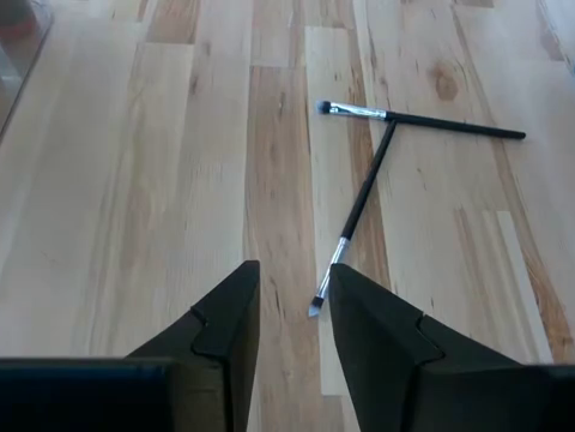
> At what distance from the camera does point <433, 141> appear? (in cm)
28.4cm
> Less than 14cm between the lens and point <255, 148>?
no
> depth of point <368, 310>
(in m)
0.077m
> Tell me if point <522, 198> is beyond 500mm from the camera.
no
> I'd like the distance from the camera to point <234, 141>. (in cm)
26.4cm
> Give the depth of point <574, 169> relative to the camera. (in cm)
28.7cm
